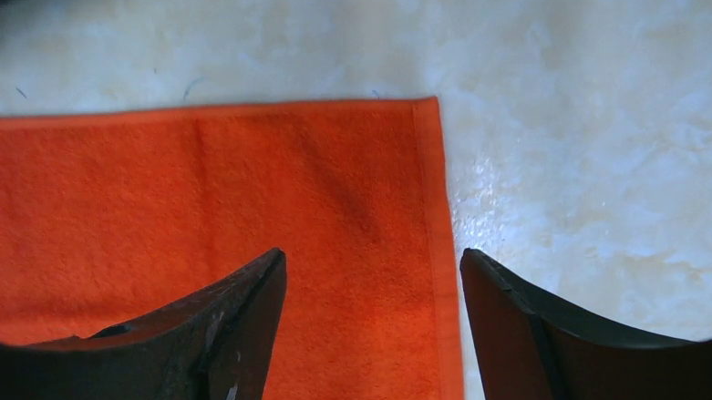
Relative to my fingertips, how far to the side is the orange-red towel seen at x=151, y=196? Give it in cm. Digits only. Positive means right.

-13.8

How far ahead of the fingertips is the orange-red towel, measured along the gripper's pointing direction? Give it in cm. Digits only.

7.5

